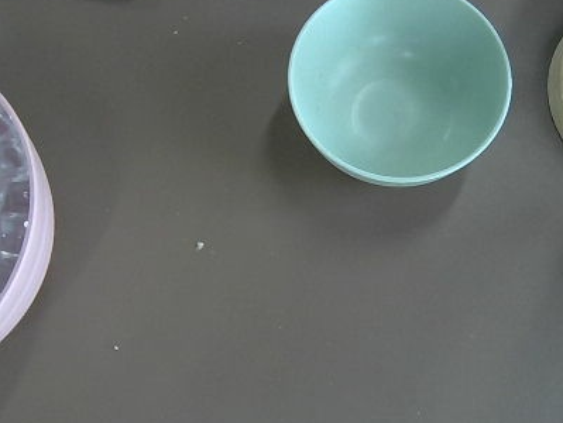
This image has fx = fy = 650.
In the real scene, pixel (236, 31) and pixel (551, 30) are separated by 0.224 m, point to point.
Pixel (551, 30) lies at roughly 0.454 m from the camera.
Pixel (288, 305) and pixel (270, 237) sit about 0.046 m from each other.
